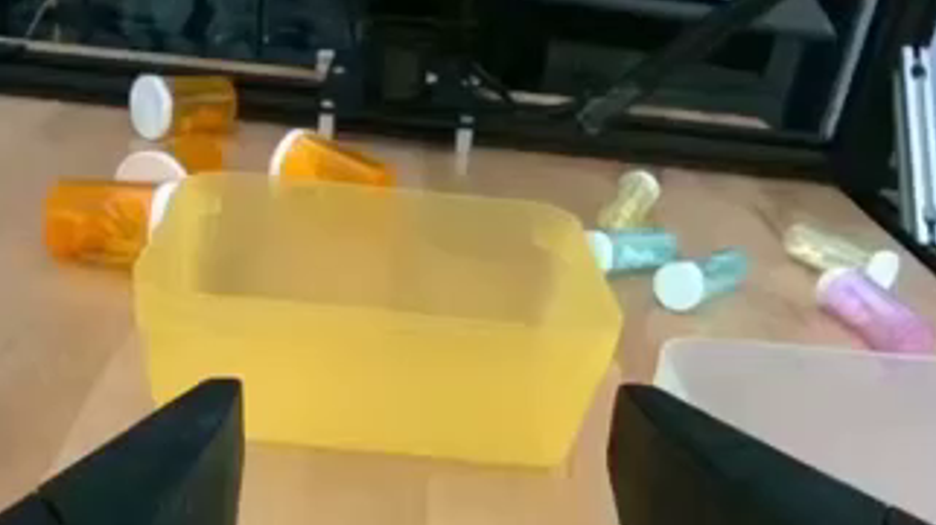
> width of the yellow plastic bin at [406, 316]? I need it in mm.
173
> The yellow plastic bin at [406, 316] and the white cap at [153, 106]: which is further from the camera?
white cap
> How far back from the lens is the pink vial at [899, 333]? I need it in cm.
48.4
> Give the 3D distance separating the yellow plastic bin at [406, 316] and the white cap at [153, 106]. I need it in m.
0.400
